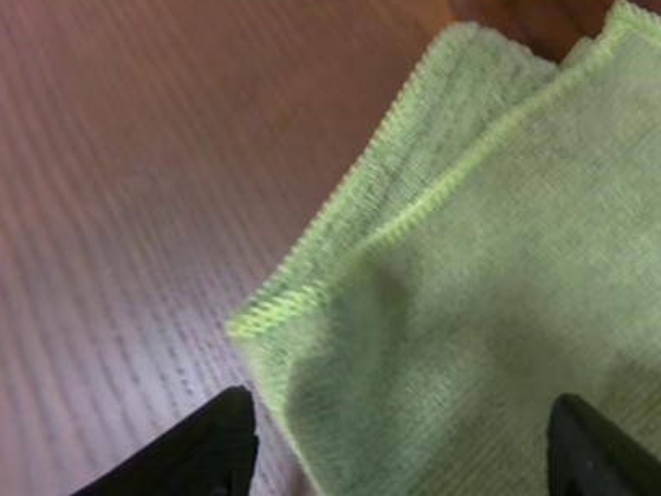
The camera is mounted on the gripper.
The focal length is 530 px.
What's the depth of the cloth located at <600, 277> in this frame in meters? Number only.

0.109

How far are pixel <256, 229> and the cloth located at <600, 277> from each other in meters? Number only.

0.100

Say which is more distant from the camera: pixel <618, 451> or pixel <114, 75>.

pixel <114, 75>

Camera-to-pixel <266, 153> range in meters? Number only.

0.171

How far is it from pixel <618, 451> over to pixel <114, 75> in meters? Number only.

0.189

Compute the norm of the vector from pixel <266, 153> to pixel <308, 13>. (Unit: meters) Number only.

0.052

